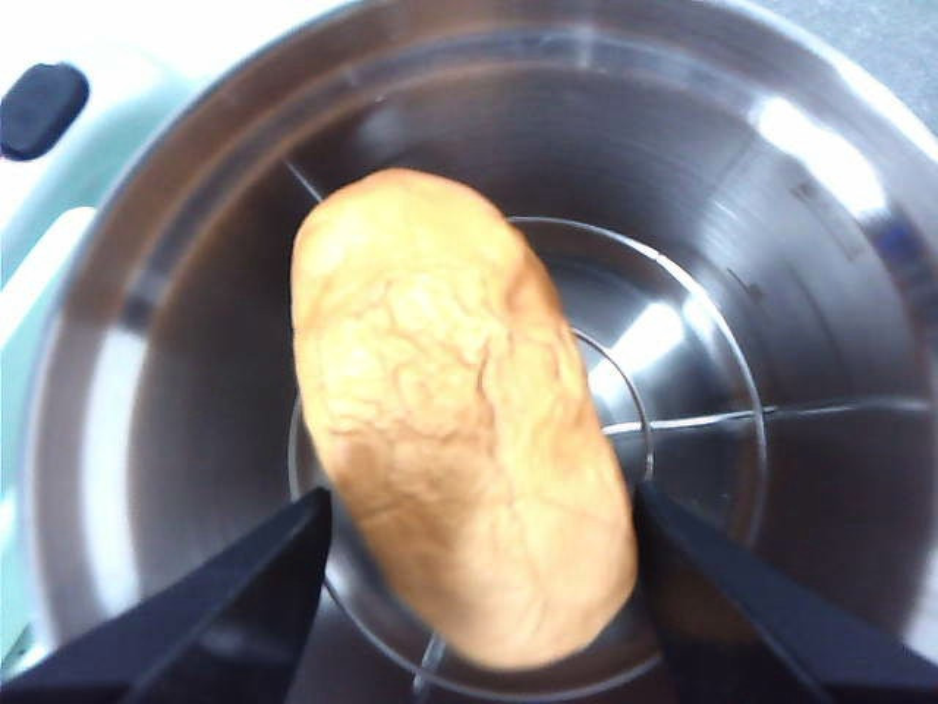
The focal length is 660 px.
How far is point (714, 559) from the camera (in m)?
0.092
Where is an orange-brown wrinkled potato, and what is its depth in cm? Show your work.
Pixel: (466, 455)
Edges: (367, 178), (542, 664)
Apparent size = sqrt((542 - 367)**2 + (664 - 178)**2) = 517 px
True size ~ 8.5 cm
Distance from the camera = focal length * true size / apparent size = 660 * 8.5 / 517 = 10.9 cm
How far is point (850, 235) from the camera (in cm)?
11.6
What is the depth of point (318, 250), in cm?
11.2
